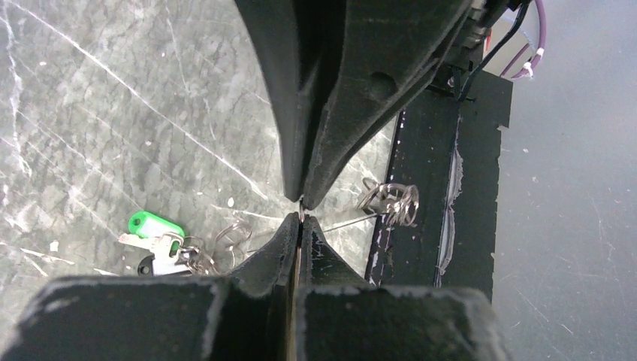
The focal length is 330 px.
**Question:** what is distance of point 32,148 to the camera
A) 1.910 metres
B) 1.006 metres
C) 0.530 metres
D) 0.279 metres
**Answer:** D

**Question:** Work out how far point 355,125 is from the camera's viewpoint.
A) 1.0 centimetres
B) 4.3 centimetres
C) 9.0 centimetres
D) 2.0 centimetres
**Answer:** C

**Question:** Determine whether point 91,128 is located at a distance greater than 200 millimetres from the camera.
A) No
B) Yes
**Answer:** B

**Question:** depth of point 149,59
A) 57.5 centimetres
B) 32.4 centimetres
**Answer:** B

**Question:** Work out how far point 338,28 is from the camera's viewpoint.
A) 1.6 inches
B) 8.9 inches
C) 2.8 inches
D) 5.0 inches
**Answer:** C

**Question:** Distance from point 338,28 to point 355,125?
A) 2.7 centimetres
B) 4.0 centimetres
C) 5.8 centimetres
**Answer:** A

